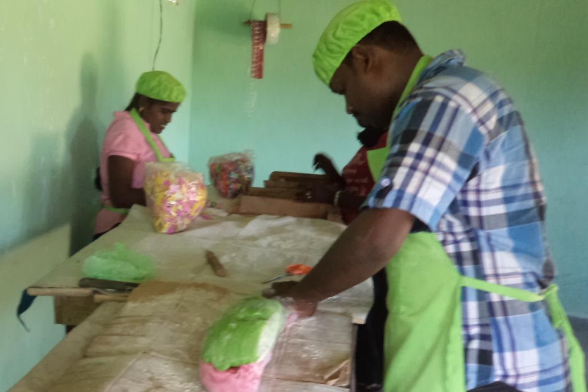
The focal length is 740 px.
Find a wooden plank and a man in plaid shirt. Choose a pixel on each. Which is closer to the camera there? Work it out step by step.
Wooden plank: at (283, 207), depth ~ 279.4 cm
Man in plaid shirt: at (481, 216), depth ~ 157.5 cm
Depths: 157.5 < 279.4
Closer to the camera: man in plaid shirt
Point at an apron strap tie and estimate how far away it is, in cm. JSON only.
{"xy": [571, 343], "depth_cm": 176.0}
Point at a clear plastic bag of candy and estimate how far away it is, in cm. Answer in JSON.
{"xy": [173, 195], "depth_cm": 240.6}
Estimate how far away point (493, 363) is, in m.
1.627
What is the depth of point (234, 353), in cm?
138.2
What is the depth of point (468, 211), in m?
1.578
